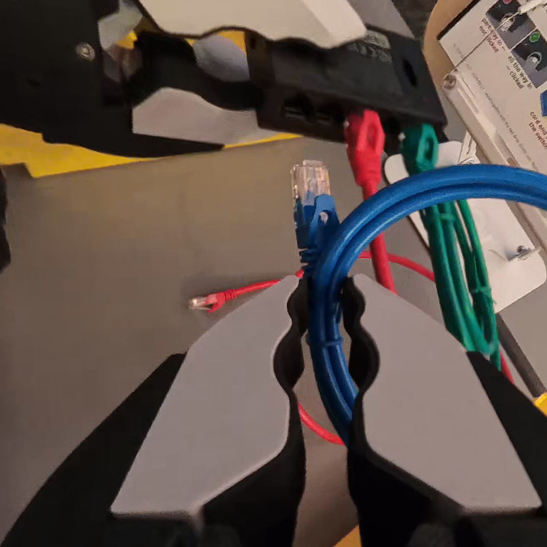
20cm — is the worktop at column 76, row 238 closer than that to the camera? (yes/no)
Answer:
No
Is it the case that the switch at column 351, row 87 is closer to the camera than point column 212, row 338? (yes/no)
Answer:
No
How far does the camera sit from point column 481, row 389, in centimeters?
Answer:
Maybe 7.8cm.
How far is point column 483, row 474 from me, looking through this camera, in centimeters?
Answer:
Its depth is about 6.2cm.
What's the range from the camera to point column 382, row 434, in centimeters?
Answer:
Around 7.1cm.
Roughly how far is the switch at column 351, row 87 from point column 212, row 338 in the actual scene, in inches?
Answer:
Somewhere around 4.9in.
